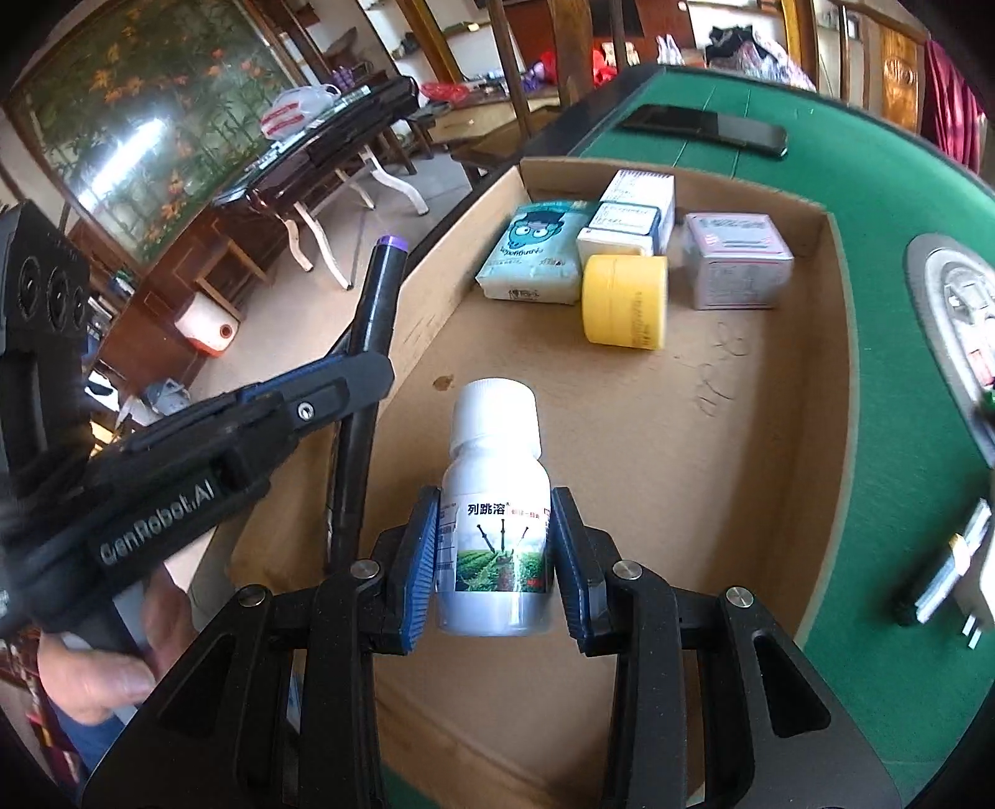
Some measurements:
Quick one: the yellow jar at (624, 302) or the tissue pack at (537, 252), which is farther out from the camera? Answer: tissue pack
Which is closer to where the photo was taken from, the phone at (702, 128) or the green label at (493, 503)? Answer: green label
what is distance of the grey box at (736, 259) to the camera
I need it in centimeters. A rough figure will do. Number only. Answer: 12
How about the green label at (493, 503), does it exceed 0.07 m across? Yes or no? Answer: no
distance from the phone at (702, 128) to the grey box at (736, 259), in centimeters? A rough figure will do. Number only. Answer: 22
